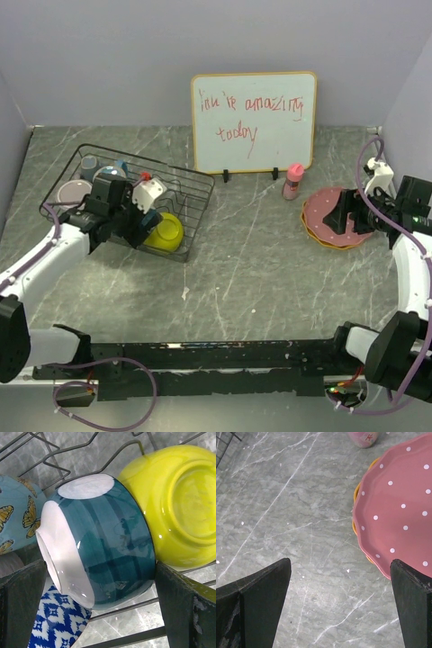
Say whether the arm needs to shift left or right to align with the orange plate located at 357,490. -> right
